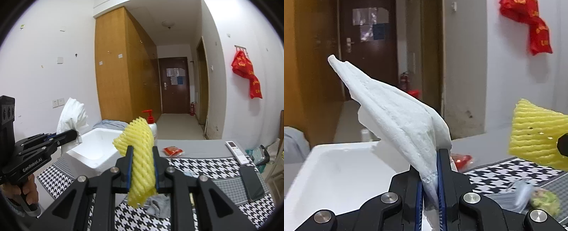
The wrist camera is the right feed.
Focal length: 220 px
| nearer to lens (the white foam sheet at [400, 115] / point [302, 230]) | Point [302, 230] |
| the white foam box at [343, 171] distance to camera | 29.3 cm |
| point [522, 31] z-depth | 142.5 cm |
